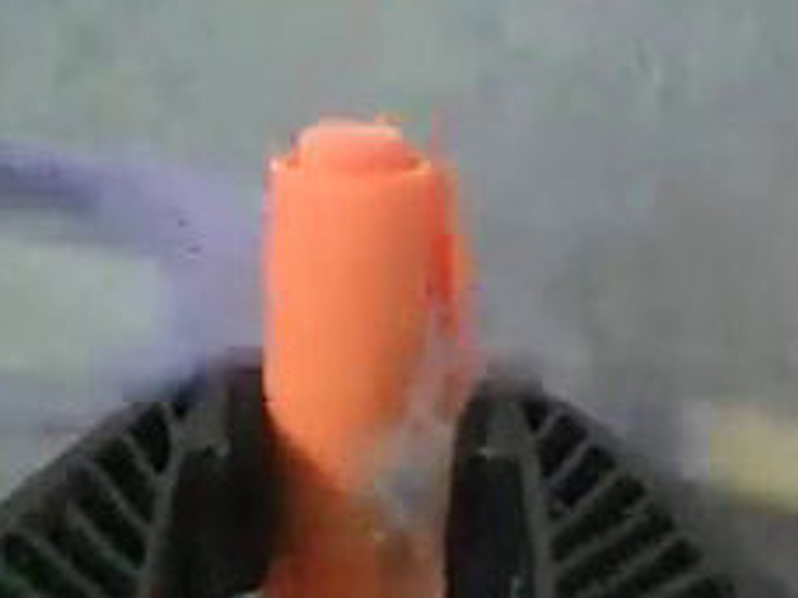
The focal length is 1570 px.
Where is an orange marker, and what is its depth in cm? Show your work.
Position in the image: (372, 351)
Edge pixels: (278, 541), (443, 543)
Apparent size = sqrt((443 - 278)^2 + (543 - 541)^2) = 165 px
Actual size: about 1.4 cm
Distance = focal length * actual size / apparent size = 1570 * 1.4 / 165 = 13.3 cm
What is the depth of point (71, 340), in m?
0.523
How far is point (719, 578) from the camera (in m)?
0.102
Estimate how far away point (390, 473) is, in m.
0.128
